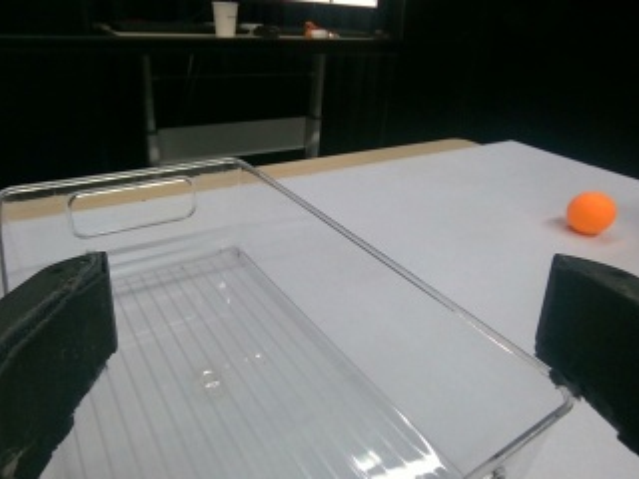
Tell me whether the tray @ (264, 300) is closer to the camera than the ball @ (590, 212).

yes

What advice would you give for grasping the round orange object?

Grip gently so it does not roll

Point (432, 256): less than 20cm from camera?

no

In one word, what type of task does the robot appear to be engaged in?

Manipulation

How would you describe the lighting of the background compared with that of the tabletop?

The background is much darker

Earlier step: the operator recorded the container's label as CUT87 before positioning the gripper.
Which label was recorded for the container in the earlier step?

CUT87

